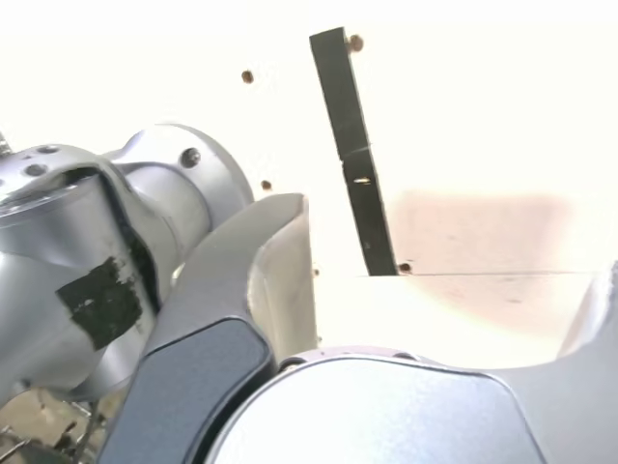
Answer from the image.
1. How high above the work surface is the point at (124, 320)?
~10.5 cm
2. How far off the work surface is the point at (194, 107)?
~0.0 cm
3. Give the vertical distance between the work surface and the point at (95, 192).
~9.0 cm
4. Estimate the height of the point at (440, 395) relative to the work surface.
~16.6 cm
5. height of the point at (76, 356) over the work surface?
~12.8 cm
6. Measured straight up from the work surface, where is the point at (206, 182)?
~1.7 cm
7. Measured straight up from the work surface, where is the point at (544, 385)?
~16.0 cm
